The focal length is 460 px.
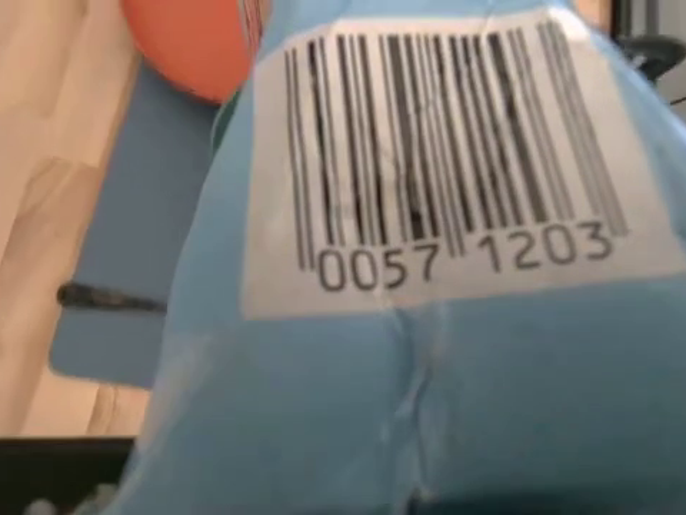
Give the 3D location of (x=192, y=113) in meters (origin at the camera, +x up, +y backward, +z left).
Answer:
(0.129, -0.419, 0.135)

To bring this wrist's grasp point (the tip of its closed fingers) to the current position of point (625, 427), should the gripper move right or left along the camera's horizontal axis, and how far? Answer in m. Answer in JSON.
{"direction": "right", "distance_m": 0.017}

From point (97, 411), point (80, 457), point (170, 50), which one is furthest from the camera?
point (170, 50)

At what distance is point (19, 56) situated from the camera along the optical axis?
15.15 inches

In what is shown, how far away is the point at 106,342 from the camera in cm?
36.7

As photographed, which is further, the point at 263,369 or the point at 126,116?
the point at 126,116

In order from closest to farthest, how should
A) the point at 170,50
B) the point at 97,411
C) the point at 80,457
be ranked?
the point at 80,457 → the point at 97,411 → the point at 170,50

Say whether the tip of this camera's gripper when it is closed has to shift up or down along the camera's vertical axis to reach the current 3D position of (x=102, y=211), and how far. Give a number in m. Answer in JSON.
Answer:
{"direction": "up", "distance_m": 0.057}

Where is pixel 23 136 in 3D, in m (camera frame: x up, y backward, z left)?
(0.098, -0.376, 0.258)

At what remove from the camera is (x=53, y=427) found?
34.9 cm

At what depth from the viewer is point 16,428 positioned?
1.121 feet

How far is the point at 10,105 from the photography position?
1.237 feet

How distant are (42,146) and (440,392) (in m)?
0.429

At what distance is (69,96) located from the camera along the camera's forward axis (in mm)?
391

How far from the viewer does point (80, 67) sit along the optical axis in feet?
1.304

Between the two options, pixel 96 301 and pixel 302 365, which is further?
pixel 96 301

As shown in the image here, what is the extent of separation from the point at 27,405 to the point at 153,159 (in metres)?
0.215

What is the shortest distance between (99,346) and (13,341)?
0.196 feet

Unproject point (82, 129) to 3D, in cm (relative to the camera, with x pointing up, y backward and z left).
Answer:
(10.7, -39.0, 21.8)

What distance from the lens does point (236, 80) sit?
421 millimetres

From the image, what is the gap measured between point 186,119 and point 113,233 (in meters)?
0.119

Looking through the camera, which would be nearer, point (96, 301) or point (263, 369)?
point (263, 369)

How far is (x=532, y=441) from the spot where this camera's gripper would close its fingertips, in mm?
61

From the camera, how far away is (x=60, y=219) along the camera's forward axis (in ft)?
1.225

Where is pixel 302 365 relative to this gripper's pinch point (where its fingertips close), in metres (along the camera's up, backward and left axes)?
(0.007, 0.057, 0.016)

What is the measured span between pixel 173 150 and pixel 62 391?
8.39 inches

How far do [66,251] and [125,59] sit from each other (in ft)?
0.578
